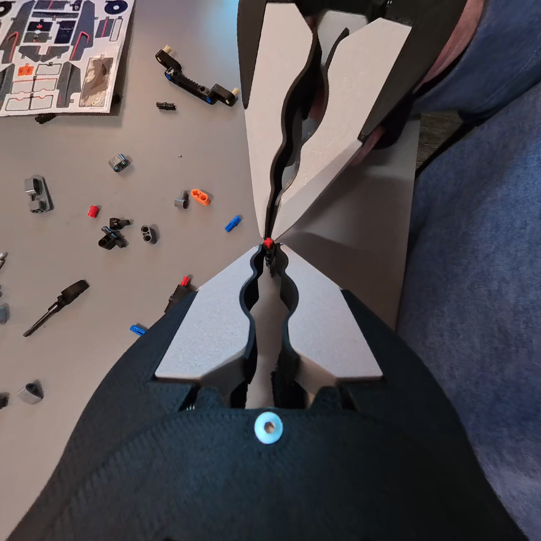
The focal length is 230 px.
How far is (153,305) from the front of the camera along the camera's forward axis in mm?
184

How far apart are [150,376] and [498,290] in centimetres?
15.9

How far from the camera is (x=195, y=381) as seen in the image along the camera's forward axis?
0.205ft

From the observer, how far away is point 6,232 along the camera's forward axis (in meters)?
0.197

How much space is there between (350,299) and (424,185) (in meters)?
0.172

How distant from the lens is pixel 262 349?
176mm

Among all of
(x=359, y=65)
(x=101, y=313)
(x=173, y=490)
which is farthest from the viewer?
(x=101, y=313)

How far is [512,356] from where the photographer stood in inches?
4.05

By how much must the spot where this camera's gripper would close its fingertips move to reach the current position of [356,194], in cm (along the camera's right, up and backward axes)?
(7.4, 5.0, -4.5)

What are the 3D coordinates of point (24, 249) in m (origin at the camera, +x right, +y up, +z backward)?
(-0.210, 0.018, -0.194)

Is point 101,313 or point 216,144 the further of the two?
point 216,144

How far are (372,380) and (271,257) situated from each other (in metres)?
0.098

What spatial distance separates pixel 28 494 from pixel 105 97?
32.3 centimetres

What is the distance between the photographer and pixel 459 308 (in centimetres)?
13.0

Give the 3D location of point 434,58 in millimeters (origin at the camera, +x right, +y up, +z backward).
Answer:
(62, 80, -86)

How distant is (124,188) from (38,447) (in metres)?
0.210

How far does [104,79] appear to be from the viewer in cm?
21.3

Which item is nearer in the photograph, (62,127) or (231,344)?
(231,344)

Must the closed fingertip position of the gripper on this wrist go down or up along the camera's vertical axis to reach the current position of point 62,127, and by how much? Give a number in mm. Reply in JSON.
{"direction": "up", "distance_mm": 120}

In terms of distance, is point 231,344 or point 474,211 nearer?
point 231,344

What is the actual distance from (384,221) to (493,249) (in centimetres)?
7.8

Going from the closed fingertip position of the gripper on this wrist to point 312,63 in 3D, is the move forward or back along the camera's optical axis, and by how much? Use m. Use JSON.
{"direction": "back", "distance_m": 0.051}

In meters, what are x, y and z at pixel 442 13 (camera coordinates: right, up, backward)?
(0.063, 0.093, -0.083)

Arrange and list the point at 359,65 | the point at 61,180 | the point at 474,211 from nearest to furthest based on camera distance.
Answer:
the point at 359,65, the point at 474,211, the point at 61,180

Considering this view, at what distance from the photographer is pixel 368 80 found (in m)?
0.094

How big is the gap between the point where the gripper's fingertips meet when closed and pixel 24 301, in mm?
209

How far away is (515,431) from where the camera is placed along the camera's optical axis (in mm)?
98
